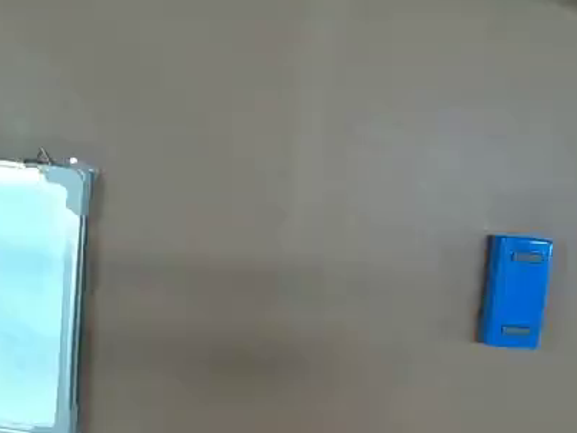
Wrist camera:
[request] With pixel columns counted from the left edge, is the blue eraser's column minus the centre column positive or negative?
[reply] positive
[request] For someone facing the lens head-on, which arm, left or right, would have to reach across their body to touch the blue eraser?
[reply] right
